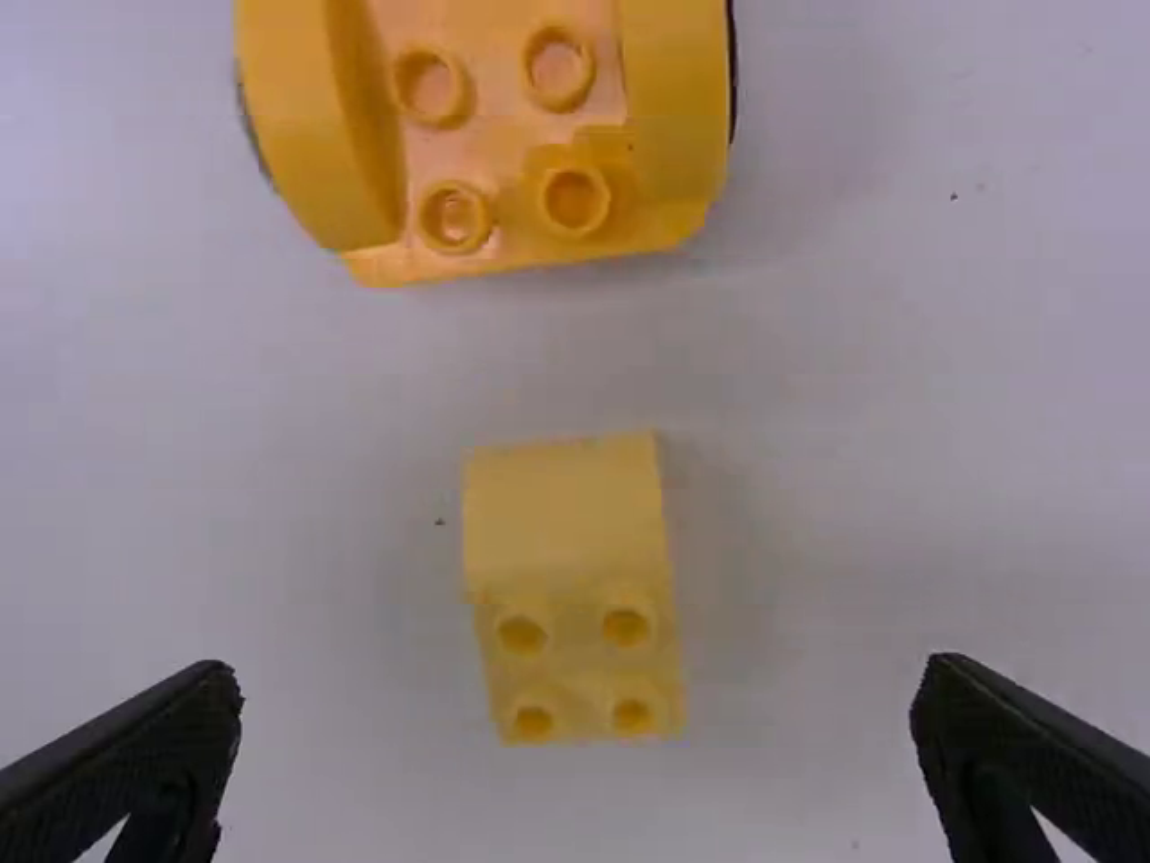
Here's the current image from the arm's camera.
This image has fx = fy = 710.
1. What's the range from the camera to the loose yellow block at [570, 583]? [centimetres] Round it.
The camera is 11 cm from the loose yellow block at [570, 583].
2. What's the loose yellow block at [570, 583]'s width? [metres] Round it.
I'd put it at 0.03 m.
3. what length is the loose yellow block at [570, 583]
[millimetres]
About 50 mm, I think.
